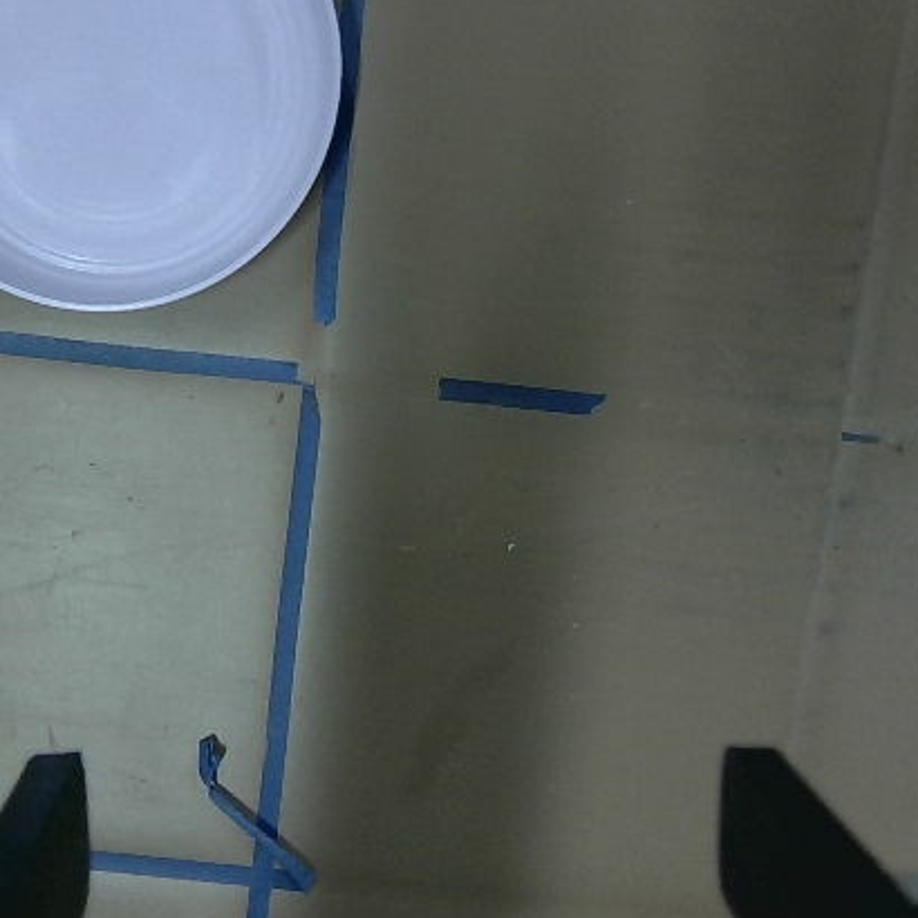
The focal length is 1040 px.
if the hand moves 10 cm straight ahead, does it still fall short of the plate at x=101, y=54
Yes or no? Yes.
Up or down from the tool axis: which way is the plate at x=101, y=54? Up.
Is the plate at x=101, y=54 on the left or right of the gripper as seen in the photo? left
